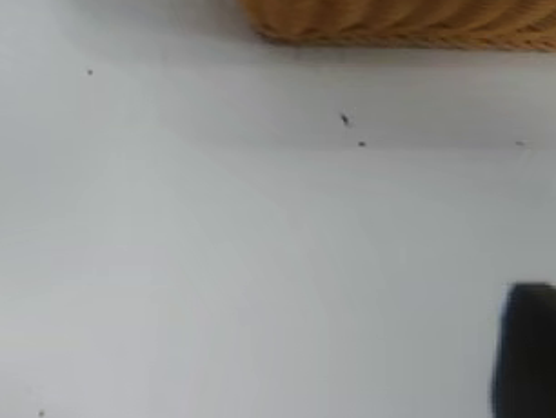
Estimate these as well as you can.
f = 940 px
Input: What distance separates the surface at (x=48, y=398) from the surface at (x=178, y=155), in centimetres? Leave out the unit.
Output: 12
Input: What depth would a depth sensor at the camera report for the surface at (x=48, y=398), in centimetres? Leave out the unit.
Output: 32
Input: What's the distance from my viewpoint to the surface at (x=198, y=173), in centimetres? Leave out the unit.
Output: 38
